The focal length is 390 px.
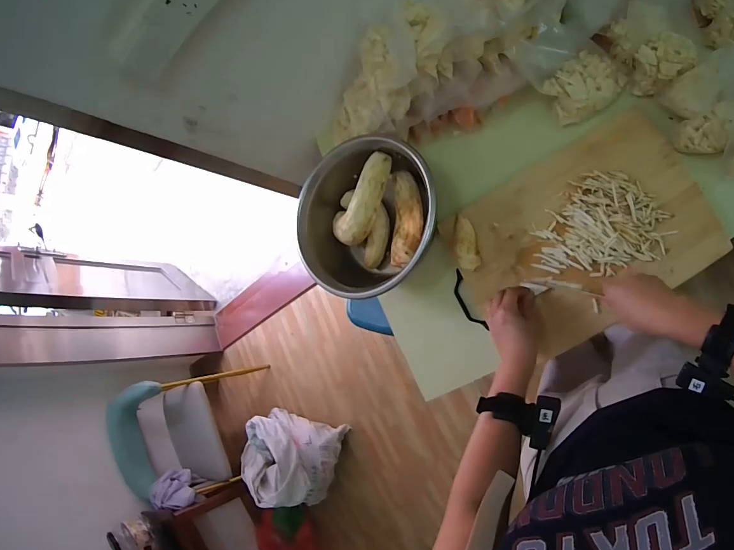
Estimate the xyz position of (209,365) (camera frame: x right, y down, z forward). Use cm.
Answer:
(-87.6, 48.2, 198.3)

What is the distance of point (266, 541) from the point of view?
1.677 m

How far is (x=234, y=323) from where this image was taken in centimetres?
196.2

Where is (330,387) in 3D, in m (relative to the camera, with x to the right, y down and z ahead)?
(-0.163, 0.463, 1.585)

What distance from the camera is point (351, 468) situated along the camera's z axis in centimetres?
153.9

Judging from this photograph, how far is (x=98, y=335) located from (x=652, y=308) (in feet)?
7.752

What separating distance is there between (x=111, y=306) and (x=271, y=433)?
1374 mm

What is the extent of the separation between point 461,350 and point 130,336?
1.955 m

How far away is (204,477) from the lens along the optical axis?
1.525 meters

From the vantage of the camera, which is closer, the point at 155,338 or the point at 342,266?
the point at 342,266

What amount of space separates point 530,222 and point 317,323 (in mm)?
1229

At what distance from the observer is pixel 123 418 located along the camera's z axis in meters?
1.363

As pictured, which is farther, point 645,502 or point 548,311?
point 548,311

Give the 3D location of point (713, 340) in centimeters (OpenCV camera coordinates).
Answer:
(32.5, 6.9, 26.2)

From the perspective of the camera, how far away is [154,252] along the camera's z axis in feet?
7.874

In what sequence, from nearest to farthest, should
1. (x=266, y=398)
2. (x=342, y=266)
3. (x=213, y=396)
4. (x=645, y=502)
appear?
(x=645, y=502) → (x=342, y=266) → (x=266, y=398) → (x=213, y=396)

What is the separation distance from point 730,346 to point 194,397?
1739 millimetres

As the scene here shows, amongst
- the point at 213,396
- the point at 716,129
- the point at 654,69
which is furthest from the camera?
the point at 213,396

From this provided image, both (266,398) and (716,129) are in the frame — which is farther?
(266,398)

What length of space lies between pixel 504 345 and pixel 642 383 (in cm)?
18.7

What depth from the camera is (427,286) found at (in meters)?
0.633

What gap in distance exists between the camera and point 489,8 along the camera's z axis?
0.431 m

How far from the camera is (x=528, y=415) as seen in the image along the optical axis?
0.430 metres
